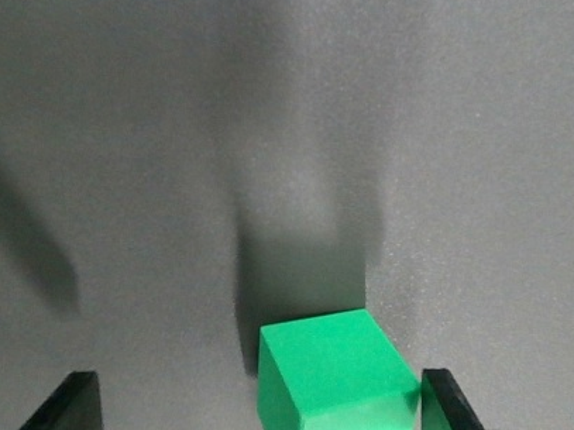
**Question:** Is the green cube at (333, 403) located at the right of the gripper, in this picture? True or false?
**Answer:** true

